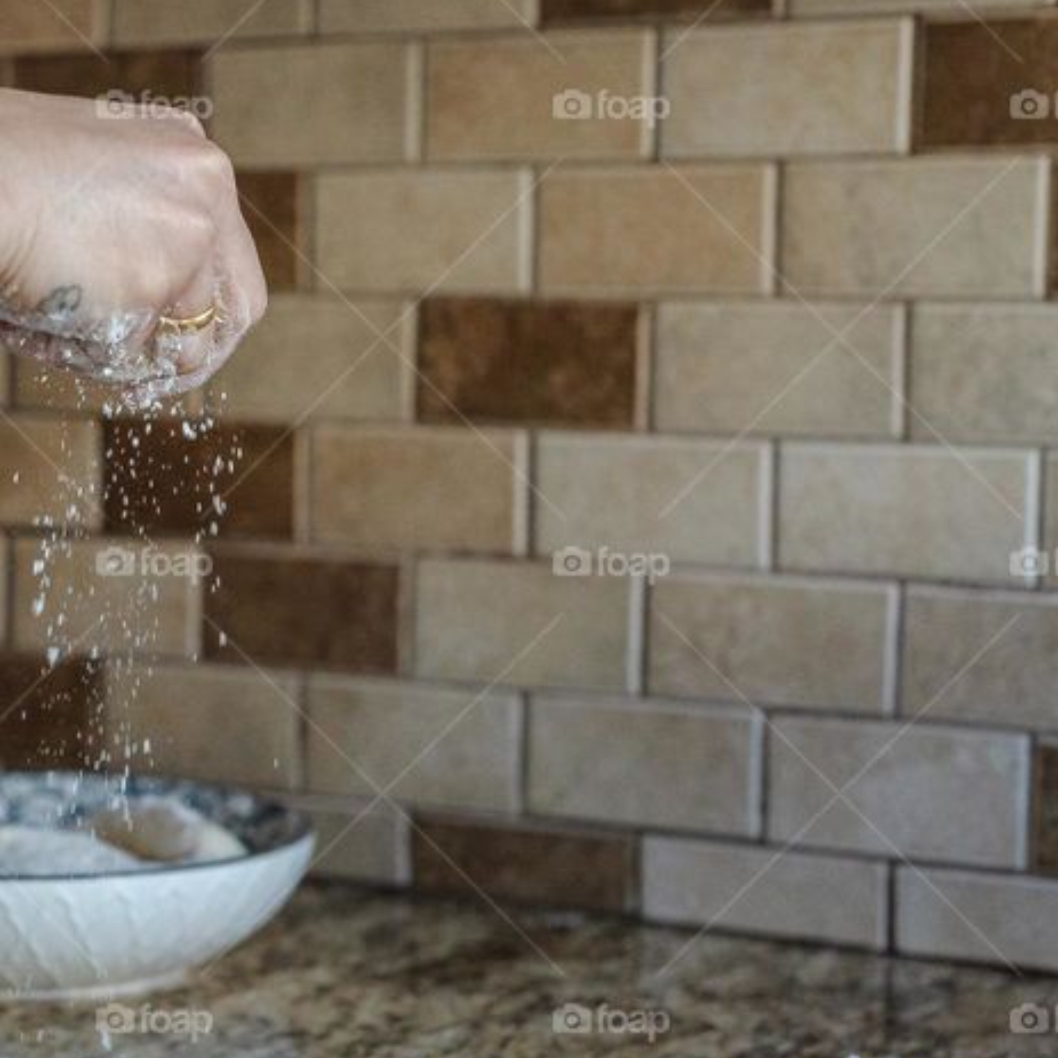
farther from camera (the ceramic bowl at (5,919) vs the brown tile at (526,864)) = the brown tile
